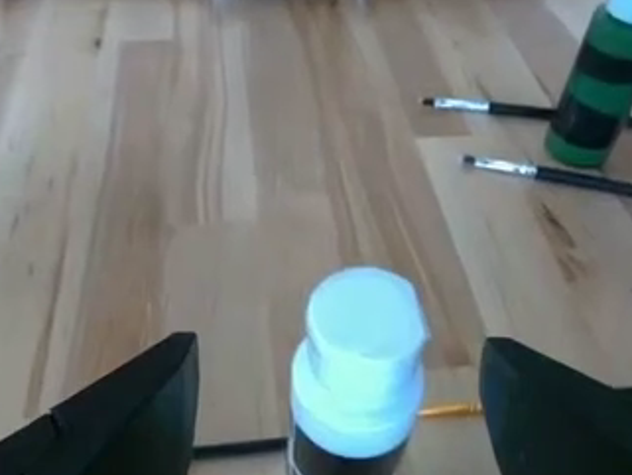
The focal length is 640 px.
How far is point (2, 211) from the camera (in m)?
0.302
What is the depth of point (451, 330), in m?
0.260
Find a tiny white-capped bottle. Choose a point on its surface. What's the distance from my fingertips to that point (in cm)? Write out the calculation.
Where the fingertips would meet: pixel (344, 377), depth ≈ 11.0 cm
Tiny white-capped bottle: pixel (357, 377), depth ≈ 13.9 cm
Ahead = object depth − fingertip depth = 13.9 − 11.0 = 2.9 cm
Right of the fingertips ≈ 0.6 cm
Down from the fingertips ≈ 0.5 cm
Distance = √(ahead² + right² + down²) = √(2.9² + 0.6² + 0.5²) = 3.0 cm
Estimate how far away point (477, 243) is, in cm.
29.3
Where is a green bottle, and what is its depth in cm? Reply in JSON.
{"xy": [629, 26], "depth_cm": 27.6}
